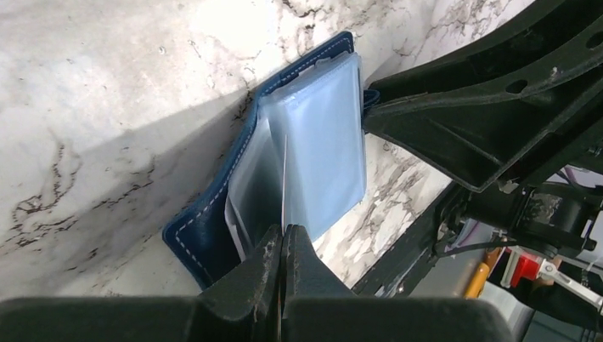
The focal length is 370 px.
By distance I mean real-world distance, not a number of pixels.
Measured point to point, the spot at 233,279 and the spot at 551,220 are 44.8cm apart.
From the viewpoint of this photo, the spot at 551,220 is 41.4cm away.
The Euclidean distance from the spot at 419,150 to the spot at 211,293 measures 17.1cm.
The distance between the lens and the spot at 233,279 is 8.8cm.
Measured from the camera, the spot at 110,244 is 14.1cm away.
